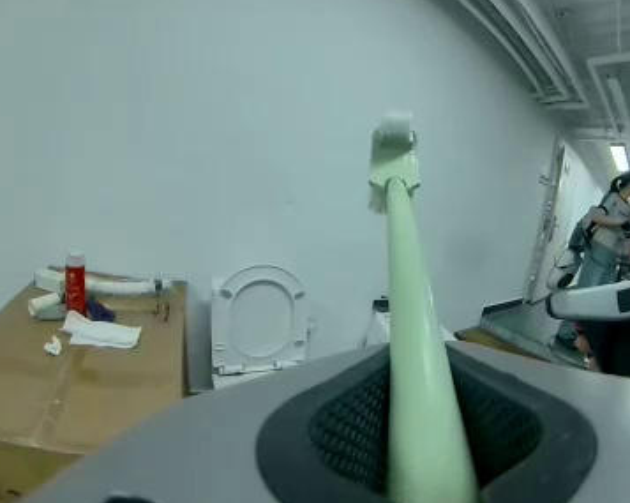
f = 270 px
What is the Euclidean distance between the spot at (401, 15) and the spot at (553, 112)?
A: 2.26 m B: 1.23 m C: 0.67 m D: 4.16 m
A
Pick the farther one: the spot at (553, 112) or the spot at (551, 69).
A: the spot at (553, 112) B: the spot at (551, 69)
A
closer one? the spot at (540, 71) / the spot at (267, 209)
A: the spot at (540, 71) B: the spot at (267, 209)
B
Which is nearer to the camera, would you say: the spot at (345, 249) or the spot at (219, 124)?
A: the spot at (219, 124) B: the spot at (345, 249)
A
